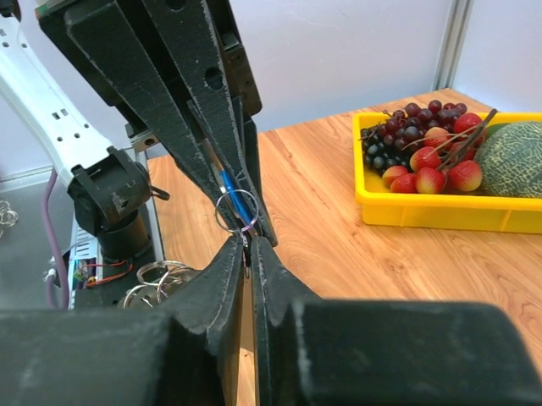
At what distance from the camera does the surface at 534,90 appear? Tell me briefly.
Depth: 711 mm.

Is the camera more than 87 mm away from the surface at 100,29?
Yep.

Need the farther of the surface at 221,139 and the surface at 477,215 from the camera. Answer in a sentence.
The surface at 477,215 is further.

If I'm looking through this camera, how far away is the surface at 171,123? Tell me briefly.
152 mm or so.

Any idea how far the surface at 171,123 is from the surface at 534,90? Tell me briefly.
About 797 mm.

